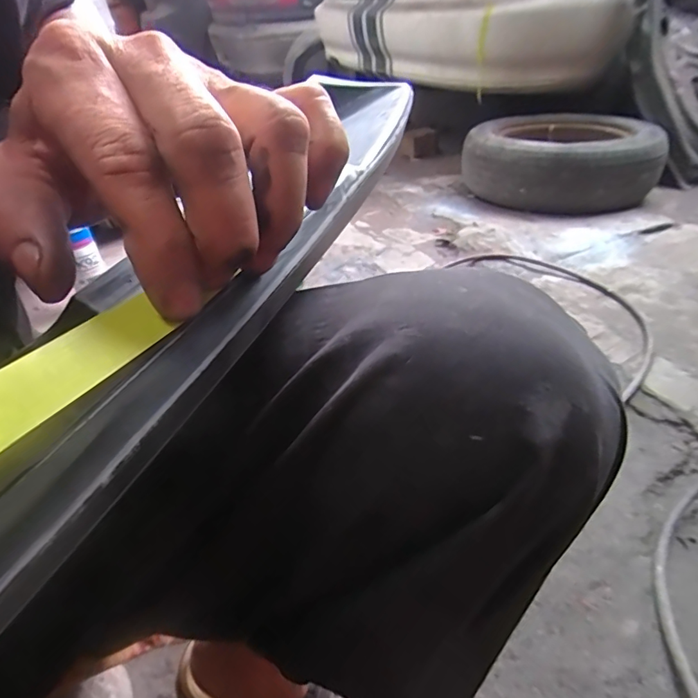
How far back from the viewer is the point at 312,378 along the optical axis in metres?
0.181

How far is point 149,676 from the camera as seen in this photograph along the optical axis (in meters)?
0.545

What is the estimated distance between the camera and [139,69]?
14.4 cm

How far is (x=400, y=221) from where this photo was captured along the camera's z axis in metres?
1.515

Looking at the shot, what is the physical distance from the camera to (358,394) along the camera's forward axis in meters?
0.170

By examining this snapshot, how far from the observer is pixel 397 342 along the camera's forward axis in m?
0.173

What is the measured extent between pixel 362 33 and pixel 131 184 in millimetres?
2283

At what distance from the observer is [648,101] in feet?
5.160

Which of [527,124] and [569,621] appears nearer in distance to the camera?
[569,621]

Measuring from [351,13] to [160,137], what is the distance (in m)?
2.376

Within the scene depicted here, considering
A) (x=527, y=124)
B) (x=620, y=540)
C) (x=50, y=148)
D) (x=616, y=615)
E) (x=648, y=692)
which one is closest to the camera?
(x=50, y=148)

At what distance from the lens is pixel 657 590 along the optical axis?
0.562 metres

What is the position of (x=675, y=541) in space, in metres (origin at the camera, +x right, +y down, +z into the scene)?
(0.423, 0.249, 0.623)

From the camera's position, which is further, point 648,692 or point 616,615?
point 616,615

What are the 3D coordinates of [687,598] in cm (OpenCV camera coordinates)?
(40.4, 29.8, 57.5)

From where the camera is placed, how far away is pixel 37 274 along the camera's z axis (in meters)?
0.139

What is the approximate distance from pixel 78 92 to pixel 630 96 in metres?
1.956

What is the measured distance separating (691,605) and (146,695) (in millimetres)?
635

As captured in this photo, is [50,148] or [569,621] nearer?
[50,148]

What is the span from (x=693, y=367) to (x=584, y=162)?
2.558 feet

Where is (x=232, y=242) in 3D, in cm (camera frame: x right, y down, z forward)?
(-3.4, -3.1, 13.9)

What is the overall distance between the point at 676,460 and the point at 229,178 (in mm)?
798

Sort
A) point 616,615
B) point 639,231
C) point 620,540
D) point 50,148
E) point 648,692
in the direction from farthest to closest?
point 639,231
point 620,540
point 616,615
point 648,692
point 50,148
